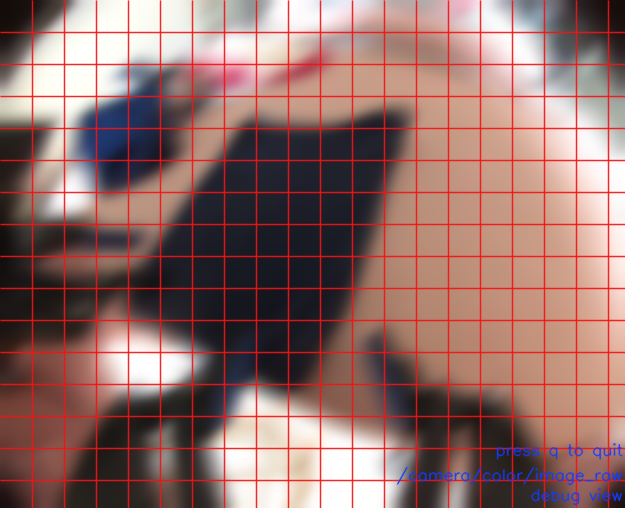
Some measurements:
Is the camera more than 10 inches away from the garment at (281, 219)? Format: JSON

{"answer": false}

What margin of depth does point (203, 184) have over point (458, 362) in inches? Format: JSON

{"answer_in": 4.5}

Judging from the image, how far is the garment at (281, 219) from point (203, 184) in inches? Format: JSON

{"answer_in": 5.0}

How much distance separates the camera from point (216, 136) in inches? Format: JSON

{"answer_in": 12.6}

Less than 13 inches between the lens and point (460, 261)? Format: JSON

{"answer": true}

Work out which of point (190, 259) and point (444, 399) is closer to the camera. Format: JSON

{"answer": "point (444, 399)"}

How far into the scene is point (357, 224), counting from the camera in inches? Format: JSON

{"answer_in": 7.4}

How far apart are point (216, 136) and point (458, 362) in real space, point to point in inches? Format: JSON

{"answer_in": 16.4}

